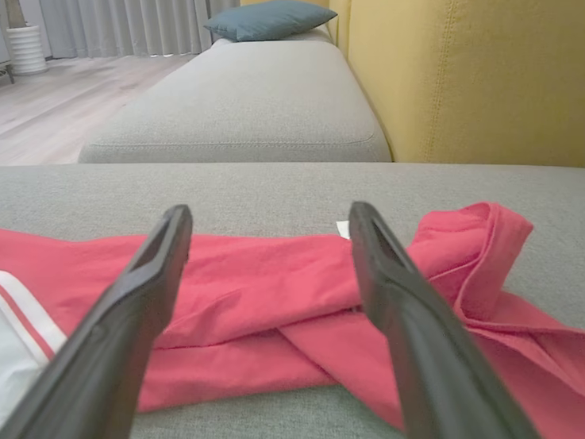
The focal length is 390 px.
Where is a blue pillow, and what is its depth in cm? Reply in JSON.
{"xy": [276, 19], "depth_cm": 165.0}
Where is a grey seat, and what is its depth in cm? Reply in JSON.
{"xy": [262, 102], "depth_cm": 73.2}
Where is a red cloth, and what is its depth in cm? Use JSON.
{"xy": [269, 333], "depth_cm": 21.6}
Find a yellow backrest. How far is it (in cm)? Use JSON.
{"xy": [513, 5], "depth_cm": 46.4}
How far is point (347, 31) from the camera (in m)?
1.552
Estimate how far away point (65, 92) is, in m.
2.531
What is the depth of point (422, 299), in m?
0.074
